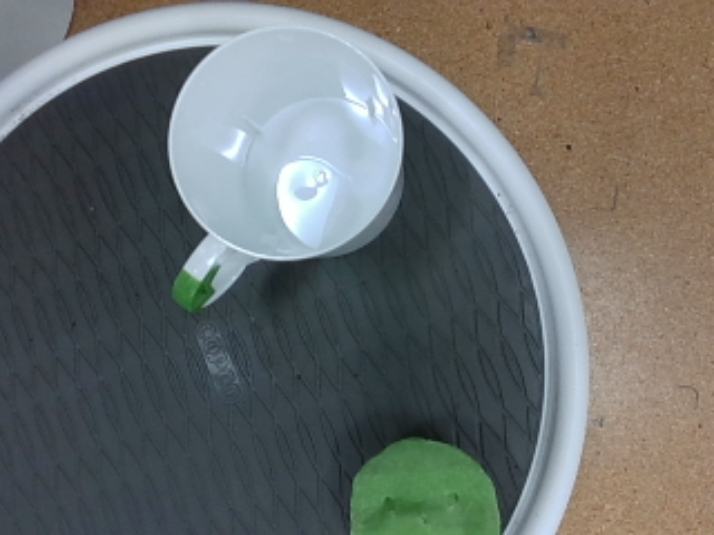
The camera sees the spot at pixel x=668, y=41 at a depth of 18in.
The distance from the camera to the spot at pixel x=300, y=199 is 11in.
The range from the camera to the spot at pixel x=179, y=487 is 11in.
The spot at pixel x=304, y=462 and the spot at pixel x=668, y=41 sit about 14in from each other.
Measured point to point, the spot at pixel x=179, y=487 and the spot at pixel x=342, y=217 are 5in apart.
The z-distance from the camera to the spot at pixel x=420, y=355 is 11in.
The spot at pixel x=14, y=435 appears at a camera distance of 12in.
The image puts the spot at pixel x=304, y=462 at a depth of 11in.
